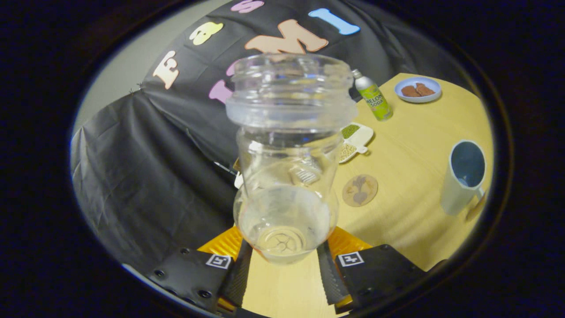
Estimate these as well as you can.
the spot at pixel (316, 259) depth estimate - 22.9 cm
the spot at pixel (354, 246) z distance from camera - 8.2 cm
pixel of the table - (410, 176)
